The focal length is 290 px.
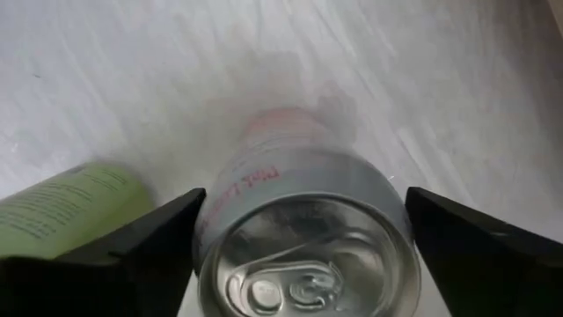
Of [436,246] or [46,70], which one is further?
[46,70]

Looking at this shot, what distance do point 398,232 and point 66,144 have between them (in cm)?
20.2

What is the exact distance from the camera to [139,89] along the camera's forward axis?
175mm

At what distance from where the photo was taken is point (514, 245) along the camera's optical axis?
0.064 m

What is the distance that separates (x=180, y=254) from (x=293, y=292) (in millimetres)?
34

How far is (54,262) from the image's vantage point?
0.140 ft

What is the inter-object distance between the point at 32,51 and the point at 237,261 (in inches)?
7.39

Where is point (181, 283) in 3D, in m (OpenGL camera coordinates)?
(-0.030, -0.037, -0.085)

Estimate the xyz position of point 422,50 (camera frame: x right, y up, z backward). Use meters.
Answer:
(0.086, 0.066, -0.174)

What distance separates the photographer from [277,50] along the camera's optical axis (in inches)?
6.75

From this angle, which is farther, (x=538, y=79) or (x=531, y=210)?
(x=531, y=210)

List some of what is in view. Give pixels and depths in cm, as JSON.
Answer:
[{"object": "pink-and-silver can", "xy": [303, 230], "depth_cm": 7.4}]

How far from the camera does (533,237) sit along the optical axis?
0.223ft

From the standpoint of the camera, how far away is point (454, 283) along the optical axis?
0.272ft

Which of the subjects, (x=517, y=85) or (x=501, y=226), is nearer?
(x=501, y=226)

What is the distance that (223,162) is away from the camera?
18.8 centimetres

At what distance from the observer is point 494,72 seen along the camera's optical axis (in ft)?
0.585

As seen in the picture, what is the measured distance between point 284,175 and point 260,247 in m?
0.020
